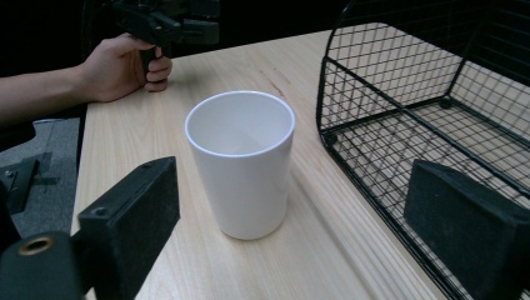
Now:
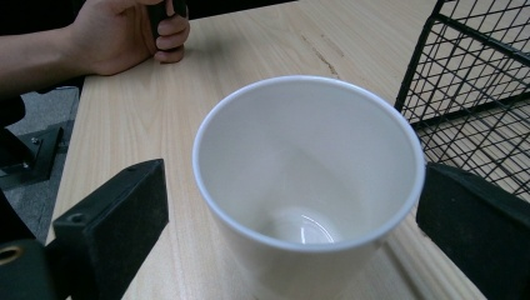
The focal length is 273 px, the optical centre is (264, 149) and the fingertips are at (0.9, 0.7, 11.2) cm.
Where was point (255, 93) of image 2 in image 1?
[217, 98]
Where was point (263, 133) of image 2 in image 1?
[223, 124]
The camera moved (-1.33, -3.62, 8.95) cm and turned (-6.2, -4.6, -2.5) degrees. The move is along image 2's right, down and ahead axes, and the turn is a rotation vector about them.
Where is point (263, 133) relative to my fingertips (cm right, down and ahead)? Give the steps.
Same point in image 1: (223, 124)
Lens distortion: small
With the camera's turn undone = (223, 124) rotated by (6.2, 4.6, 2.5) degrees = (247, 93)
Disparity in y = 93 - 133 = -40 px
Pixels from centre = 93 - 149 = -56 px
Depth = (focal length × move down - pixels from centre × move ahead) / disparity = (273 × (-3.62) - (-56) × 8.95) / (-40) = (-988.26 - (-501.2)) / (-40) = -487.06 / (-40) = 12.2 cm
Right of the camera = (x - centre x) × depth / focal length = (263 - 264) × 12.2 / 273 = 0.0 cm
Down from the camera = (y - centre y) × depth / focal length = (133 - 149) × 12.2 / 273 = -0.7 cm
From the fingertips = (right, down, depth) - fingertips = (0.0, -0.7, 12.2) - (0.9, 0.7, 11.2) = (-0.9, -1.4, 1.0) cm
Is that point where the fingertips would close? maybe
